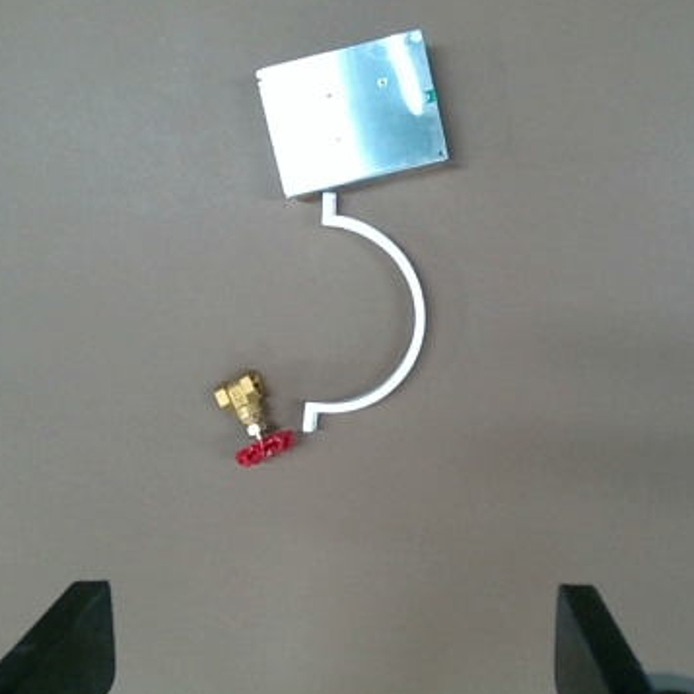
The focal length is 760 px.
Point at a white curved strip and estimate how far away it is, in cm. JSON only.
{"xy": [333, 220], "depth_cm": 60.2}
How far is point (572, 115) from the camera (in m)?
0.602
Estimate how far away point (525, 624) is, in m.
0.670
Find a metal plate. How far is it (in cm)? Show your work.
Pixel: (350, 113)
Opposite edges: (270, 134), (434, 94)
Apparent size = √((434 - 270)² + (134 - 94)²) = 169 px
Real size ≈ 12.9 cm
Depth = focal length × real size / apparent size = 760 × 12.9 / 169 = 58.0 cm
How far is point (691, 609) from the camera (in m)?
0.659
